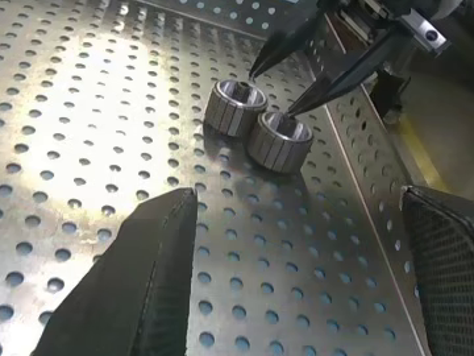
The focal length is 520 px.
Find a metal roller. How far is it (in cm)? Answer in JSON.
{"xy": [282, 139], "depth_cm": 29.7}
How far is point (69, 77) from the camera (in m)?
0.307
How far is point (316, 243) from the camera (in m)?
0.278
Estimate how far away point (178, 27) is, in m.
0.417
